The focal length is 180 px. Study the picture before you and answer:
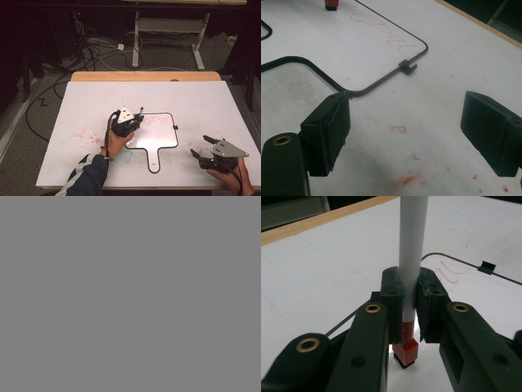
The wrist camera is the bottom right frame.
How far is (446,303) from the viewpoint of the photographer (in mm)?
82

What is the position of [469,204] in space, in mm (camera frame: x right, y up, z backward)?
(175, 201, -389)

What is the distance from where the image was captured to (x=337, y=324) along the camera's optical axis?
0.158 m

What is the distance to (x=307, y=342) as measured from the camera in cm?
6.3

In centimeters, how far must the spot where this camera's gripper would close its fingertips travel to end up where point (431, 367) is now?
6.5

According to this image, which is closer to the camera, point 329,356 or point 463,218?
point 329,356

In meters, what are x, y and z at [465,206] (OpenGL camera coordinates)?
(0.161, 0.189, -0.378)

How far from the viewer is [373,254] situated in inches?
9.67

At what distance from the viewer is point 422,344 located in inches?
5.57

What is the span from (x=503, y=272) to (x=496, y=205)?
0.261m

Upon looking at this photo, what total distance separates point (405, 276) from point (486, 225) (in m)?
0.289

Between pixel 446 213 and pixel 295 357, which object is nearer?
pixel 295 357

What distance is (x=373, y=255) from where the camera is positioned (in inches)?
9.58

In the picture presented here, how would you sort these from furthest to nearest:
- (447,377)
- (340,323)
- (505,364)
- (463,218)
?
1. (463,218)
2. (340,323)
3. (447,377)
4. (505,364)

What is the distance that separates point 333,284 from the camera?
201 millimetres

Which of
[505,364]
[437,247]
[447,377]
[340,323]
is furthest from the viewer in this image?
[437,247]

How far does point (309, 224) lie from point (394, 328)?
0.365m

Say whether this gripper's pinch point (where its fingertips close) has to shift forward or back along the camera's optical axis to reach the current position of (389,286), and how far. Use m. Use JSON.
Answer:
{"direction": "back", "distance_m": 0.019}

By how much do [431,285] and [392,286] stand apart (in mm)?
20

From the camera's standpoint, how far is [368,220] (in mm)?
330

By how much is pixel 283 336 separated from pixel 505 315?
7.84 inches

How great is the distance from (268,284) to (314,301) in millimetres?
66

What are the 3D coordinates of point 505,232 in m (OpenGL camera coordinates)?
(0.192, 0.104, -0.290)

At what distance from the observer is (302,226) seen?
1.173 ft

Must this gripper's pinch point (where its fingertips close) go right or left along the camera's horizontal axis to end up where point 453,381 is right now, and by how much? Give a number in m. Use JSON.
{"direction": "right", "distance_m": 0.017}

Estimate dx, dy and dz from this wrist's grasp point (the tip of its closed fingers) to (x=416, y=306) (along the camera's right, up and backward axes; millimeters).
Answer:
(7, -12, 2)

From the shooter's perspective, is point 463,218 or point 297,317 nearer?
point 297,317
